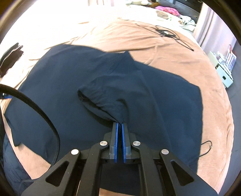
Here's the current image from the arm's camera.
Along the camera's viewing axis, pixel [149, 138] is 11.8 centimeters out.
The pants near [105, 98] and pixel [155, 36] sit about 43.7 centimeters from each other.
From the lens, the pants near [105, 98] is about 14.0 centimeters away.
From the camera's viewpoint, the closer of pixel [116, 56] and pixel [155, 36] is pixel [116, 56].
Going straight from pixel [149, 138] to pixel [189, 76] covers 28.5 centimeters.
